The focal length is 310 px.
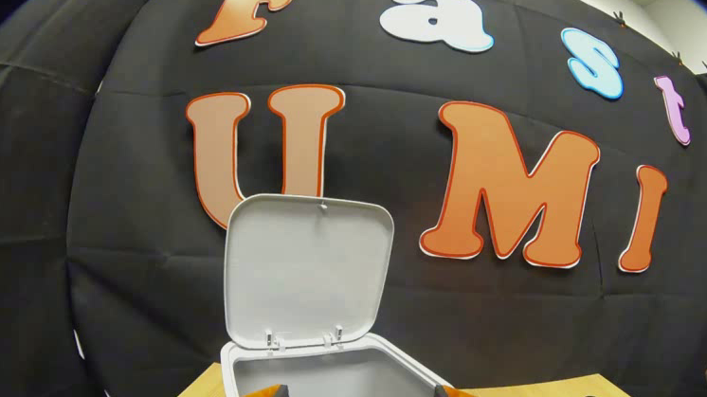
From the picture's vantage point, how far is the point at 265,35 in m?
0.546

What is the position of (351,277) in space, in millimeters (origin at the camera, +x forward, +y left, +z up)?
(376, 3, -114)

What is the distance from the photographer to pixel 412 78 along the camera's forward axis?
0.523m

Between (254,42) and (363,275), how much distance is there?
1.867 feet

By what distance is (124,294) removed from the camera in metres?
0.517

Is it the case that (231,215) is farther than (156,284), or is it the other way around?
(156,284)

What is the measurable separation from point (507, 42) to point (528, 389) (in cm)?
95.6

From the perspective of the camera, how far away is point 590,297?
0.518 m

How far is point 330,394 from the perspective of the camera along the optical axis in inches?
14.49

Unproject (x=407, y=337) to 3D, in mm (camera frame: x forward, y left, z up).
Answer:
(546, -112, -316)

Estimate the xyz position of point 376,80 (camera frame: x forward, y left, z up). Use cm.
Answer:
(52.5, -4.1, 25.1)

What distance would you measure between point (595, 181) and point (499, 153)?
251 millimetres

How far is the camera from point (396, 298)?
0.538 m

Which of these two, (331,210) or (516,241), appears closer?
(331,210)

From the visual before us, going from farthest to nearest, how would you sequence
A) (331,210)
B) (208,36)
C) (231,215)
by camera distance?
(208,36) > (331,210) > (231,215)

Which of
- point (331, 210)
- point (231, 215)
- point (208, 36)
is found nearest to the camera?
point (231, 215)

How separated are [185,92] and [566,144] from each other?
2.557 ft

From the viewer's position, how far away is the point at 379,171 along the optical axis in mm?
520

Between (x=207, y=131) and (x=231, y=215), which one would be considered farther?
(x=207, y=131)

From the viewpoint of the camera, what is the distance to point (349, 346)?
370 mm

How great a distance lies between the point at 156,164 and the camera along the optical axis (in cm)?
53.4

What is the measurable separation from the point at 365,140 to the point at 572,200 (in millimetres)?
431

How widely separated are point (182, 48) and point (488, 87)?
0.667 m
